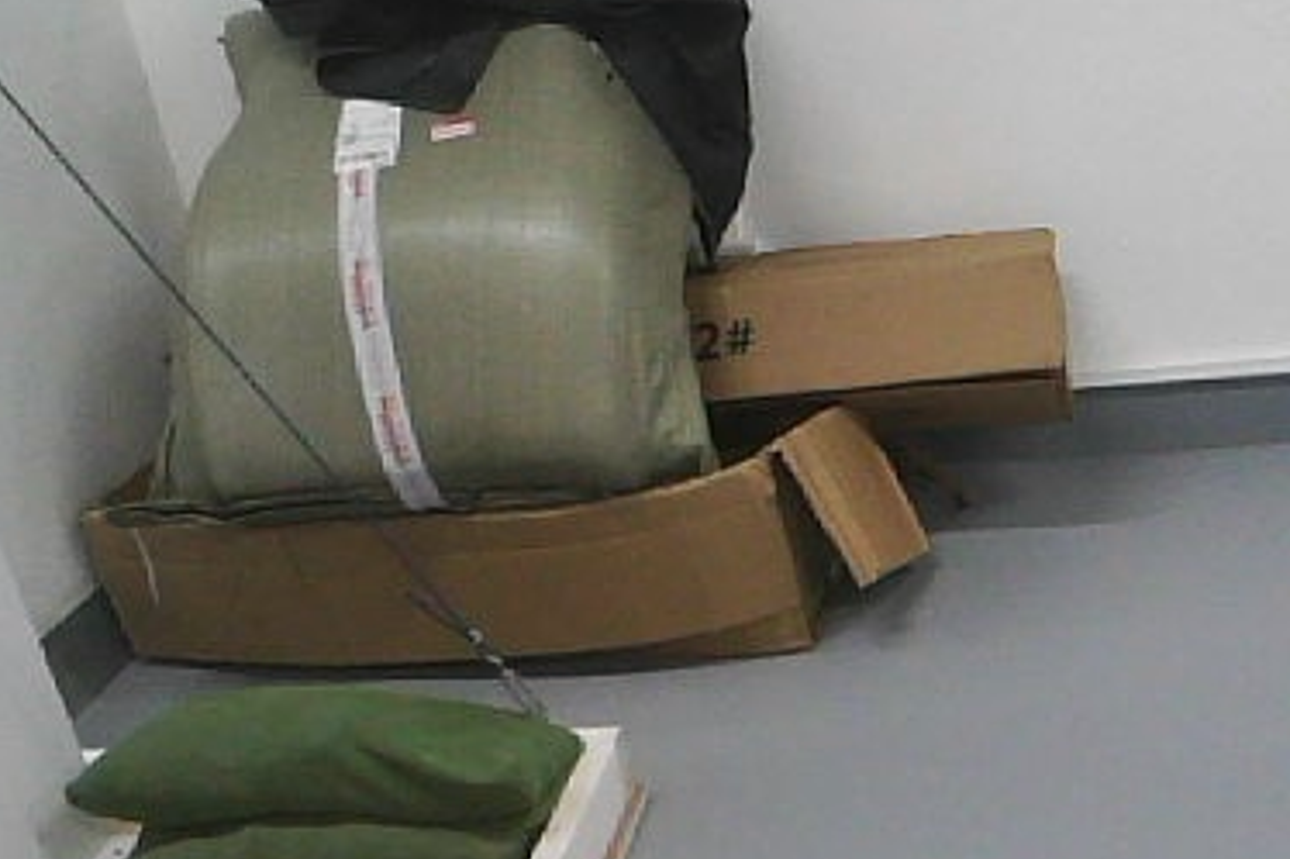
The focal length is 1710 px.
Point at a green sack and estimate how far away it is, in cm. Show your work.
Position in the image: (260, 753)
Opposite edges: (97, 760), (580, 755)
Size in the image = √((580 − 97)² + (760 − 755)²) = 483 px
Physical size ≈ 46.1 cm
Distance = focal length × physical size ÷ size in the image = 1710 × 46.1 ÷ 483 = 163.2 cm
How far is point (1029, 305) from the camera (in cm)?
212.2
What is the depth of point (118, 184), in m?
2.31
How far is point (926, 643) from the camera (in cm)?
205.7
